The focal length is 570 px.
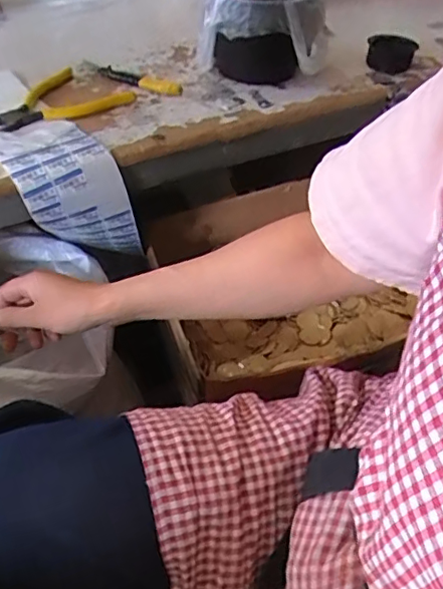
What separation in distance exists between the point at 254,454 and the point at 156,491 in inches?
3.32

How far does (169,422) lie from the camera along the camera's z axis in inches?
17.74

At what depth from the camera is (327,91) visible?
74.2 cm

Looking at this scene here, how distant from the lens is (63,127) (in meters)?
0.63

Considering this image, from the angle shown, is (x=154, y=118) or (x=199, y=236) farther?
(x=199, y=236)

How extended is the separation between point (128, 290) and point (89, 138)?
0.620 feet

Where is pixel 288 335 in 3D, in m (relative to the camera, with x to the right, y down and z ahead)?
(0.093, 0.057, 0.793)

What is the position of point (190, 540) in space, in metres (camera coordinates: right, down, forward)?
(-0.022, 0.175, 0.407)

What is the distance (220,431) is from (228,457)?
0.079ft

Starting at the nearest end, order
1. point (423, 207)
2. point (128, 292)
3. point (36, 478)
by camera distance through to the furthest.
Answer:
point (423, 207), point (36, 478), point (128, 292)

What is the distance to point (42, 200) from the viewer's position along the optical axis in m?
0.58

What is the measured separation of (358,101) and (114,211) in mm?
363

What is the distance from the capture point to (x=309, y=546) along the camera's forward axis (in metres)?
0.40

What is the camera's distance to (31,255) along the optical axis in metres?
0.72

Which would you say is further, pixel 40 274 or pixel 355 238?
pixel 40 274

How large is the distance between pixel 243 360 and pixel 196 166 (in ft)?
0.88

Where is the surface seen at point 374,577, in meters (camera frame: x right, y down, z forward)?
(0.083, 0.155, 0.319)

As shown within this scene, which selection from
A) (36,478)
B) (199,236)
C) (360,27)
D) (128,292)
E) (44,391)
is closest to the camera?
(36,478)

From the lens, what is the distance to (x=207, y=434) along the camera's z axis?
0.45m

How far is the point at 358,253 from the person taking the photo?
402 millimetres

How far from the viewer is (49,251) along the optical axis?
2.366ft

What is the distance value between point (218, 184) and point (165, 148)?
0.12 metres

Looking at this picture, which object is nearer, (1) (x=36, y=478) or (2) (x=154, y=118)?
(1) (x=36, y=478)
